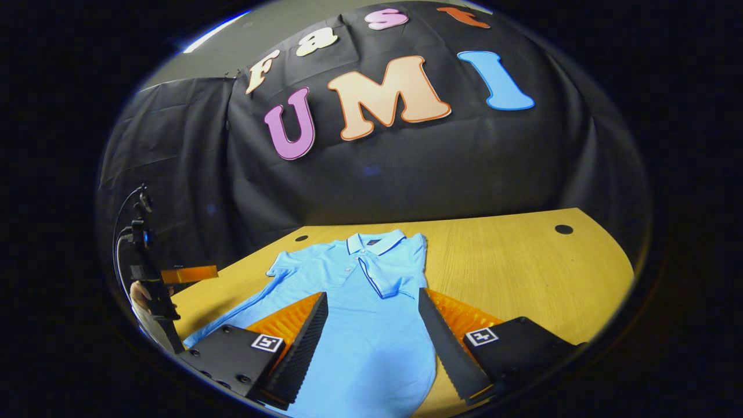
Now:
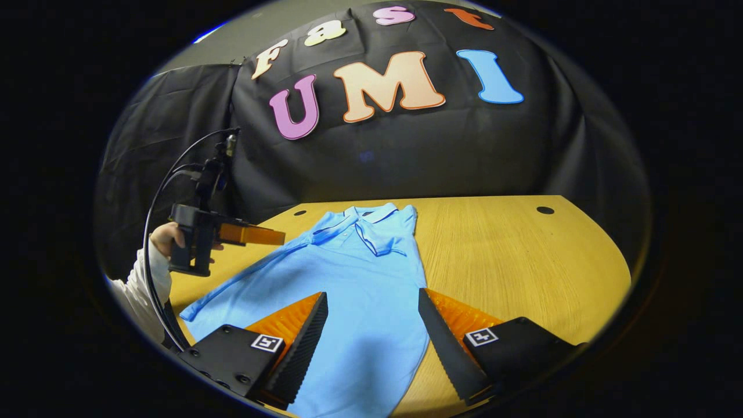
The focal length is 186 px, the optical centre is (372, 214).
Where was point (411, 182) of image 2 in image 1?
[418, 203]
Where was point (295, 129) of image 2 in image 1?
[291, 149]
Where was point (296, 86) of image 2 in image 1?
[289, 101]
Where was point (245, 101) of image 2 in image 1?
[240, 117]
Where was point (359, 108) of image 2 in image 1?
[357, 124]
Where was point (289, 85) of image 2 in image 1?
[283, 100]
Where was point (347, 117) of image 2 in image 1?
[345, 134]
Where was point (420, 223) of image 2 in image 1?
[430, 253]
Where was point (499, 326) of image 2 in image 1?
on the gripper
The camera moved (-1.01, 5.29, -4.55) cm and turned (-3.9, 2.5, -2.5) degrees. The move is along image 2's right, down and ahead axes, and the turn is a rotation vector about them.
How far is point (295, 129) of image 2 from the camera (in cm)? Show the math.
Match in image 1: (291, 149)
Lens distortion: too large to triangulate
Depth by eye ≈ 67.4 cm
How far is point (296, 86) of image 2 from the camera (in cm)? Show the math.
Match in image 1: (289, 101)
Lens distortion: too large to triangulate
Depth by eye ≈ 57.7 cm
